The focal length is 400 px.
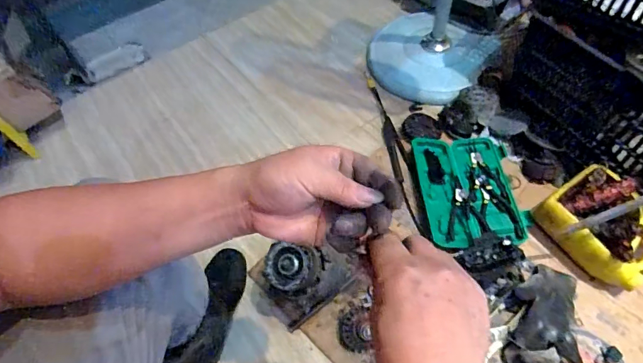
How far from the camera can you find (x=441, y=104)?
1.13 m

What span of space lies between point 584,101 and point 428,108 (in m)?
0.38

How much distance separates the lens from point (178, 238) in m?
0.34

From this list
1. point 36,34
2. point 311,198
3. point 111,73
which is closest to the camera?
point 311,198

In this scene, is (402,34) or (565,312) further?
(402,34)

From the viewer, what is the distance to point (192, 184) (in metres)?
0.34

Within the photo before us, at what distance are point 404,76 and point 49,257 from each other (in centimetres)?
104.7

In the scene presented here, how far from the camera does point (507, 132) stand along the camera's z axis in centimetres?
104.2

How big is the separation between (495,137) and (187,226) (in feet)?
3.05

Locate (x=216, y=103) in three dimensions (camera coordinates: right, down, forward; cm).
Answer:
(-31.2, -23.1, 120.1)

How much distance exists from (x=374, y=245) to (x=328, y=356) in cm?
57.1

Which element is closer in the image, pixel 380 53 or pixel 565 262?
pixel 565 262

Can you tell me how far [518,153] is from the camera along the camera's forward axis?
1003mm

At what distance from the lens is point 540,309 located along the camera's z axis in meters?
0.75

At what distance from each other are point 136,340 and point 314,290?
35.1 centimetres

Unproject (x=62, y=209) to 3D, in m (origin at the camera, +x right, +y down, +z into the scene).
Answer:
(-0.214, 0.023, 0.338)

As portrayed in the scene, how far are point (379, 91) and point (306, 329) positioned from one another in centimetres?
70.4

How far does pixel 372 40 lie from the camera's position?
4.138 ft

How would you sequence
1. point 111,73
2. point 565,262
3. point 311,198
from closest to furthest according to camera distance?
point 311,198 < point 565,262 < point 111,73

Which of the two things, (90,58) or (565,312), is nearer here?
(565,312)

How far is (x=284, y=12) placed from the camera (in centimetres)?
139.0

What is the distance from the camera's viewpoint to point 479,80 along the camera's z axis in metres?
1.14

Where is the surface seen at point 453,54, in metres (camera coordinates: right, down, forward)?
(0.399, -0.384, 1.206)
